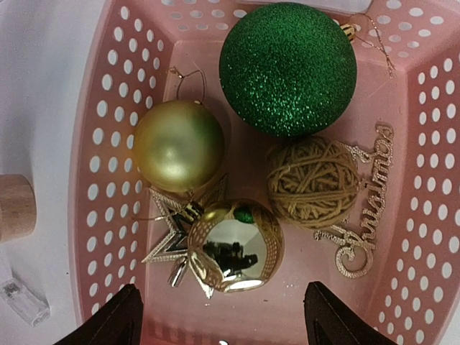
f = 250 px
To get to the green glitter ball near x=288, y=62, must the pink basket near x=406, y=297 move right or left in the picture?
Left.
Is the width of the shiny gold ball ornament near x=177, y=150 shorter than 12 centimetres?
Yep.
which direction does the green glitter ball near x=288, y=62 need to be dragged to reach the shiny gold ball ornament near x=177, y=150, right or left?
Left.
Within the camera frame, is the pink basket near x=406, y=297 situated up or down from the shiny gold ball ornament near x=177, y=150?
Down.
in the picture, is the shiny gold ball ornament near x=177, y=150 down or up relative to the green glitter ball near x=288, y=62?
Down.
